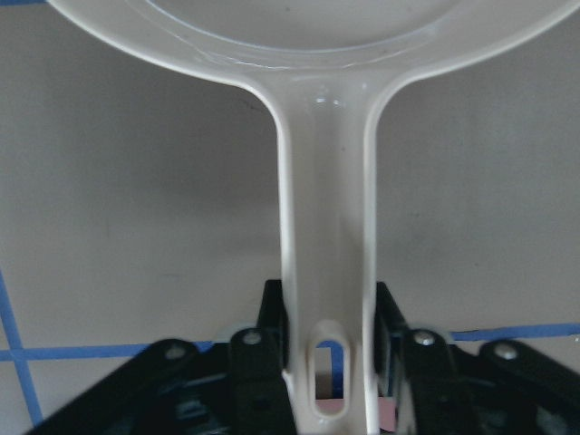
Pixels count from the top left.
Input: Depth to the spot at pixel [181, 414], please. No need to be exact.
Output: 10 cm.
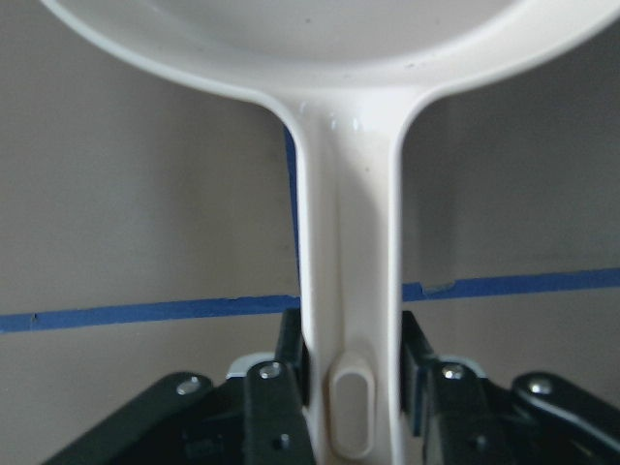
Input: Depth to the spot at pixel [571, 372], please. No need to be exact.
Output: 22 cm.
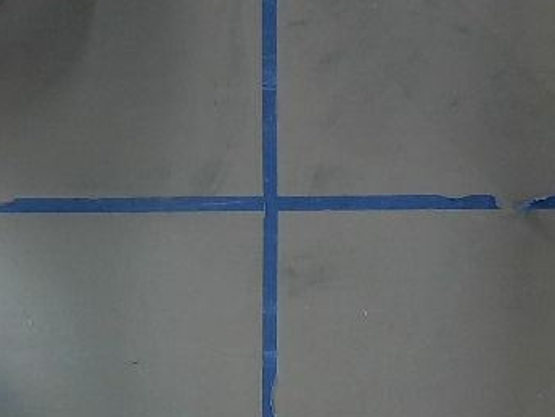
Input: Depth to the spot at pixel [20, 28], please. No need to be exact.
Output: 49 cm.
